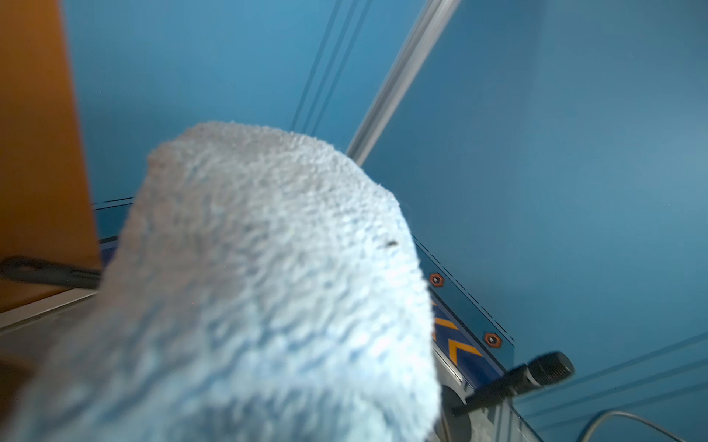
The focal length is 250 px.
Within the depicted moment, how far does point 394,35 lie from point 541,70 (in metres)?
0.306

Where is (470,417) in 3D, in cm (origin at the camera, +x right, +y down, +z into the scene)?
(30.0, 45.3, 59.6)

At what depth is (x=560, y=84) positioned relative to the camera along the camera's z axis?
1.577ft

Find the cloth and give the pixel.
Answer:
(268,286)

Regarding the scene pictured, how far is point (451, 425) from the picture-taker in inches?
21.30

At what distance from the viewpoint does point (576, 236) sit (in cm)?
51.3

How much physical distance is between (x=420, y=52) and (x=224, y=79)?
18.59 inches

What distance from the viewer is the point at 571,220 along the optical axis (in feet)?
1.682

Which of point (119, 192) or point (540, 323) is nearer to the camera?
point (119, 192)

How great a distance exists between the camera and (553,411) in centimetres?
61.3

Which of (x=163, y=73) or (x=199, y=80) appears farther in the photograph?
(x=199, y=80)

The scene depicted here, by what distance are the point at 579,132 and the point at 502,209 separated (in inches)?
7.57

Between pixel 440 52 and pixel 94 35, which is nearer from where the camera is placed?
pixel 94 35

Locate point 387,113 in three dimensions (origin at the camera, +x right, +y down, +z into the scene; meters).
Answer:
(0.114, -0.270, 0.688)

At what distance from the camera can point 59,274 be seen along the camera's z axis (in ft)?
1.038

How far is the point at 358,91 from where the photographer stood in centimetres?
59.8

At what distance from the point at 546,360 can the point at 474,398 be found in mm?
177

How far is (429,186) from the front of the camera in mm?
676
